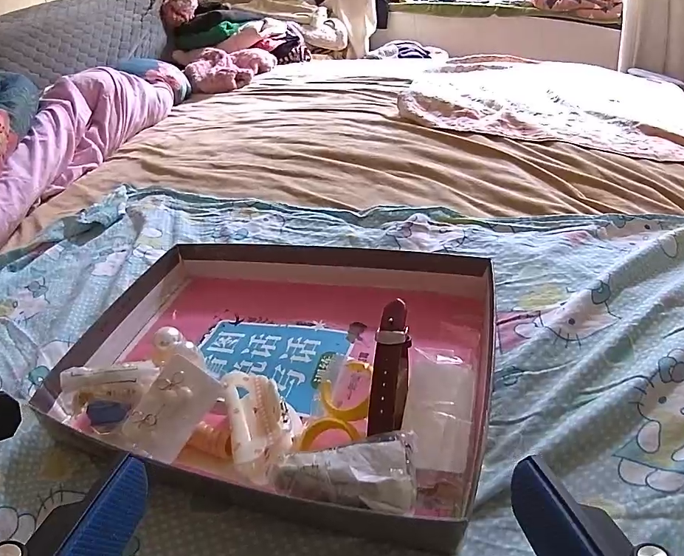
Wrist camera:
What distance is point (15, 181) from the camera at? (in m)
0.671
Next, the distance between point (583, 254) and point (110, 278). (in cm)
50.6
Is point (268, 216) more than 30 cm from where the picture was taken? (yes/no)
yes
